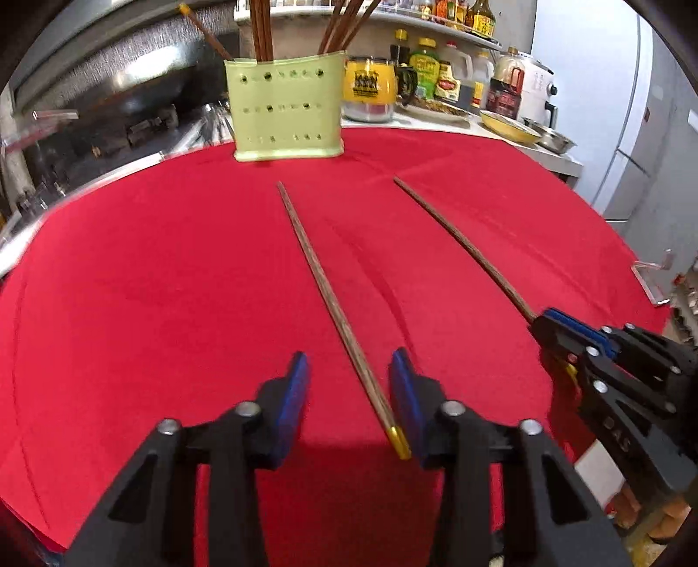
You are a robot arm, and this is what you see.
(1) Please estimate how far the red cloth at (152, 284) lies from the pale green perforated holder at (286, 117). I need it in millimetres. Reply in plain English.
Solution: A straight line from the red cloth at (152, 284) to the pale green perforated holder at (286, 117) would be 232 mm long.
(2) How far from the camera would you say the held stick at (463, 242) is in millimetres? Reply in plain English.
Solution: In this image, the depth of the held stick at (463, 242) is roughly 201 mm.
(3) What's the depth of the pale green perforated holder at (286, 117) in this frame in millimetres? Reply in plain English.
Solution: The scene depth at the pale green perforated holder at (286, 117) is 258 mm.
